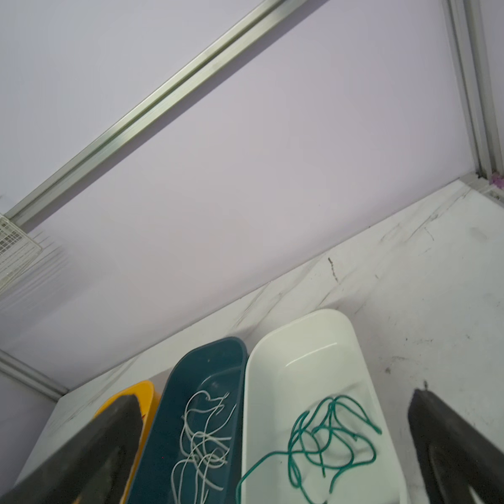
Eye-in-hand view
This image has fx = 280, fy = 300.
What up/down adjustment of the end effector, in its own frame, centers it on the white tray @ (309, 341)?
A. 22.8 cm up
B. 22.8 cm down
B.
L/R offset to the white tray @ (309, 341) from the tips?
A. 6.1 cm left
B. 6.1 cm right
B.
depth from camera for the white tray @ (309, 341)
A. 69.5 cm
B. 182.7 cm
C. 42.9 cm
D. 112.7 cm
C.
